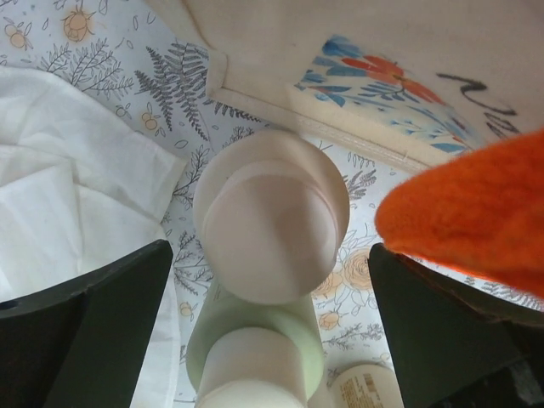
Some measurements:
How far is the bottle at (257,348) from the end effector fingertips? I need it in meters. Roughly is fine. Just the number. 0.04
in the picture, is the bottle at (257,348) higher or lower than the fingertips lower
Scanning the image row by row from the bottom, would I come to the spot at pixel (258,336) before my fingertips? yes
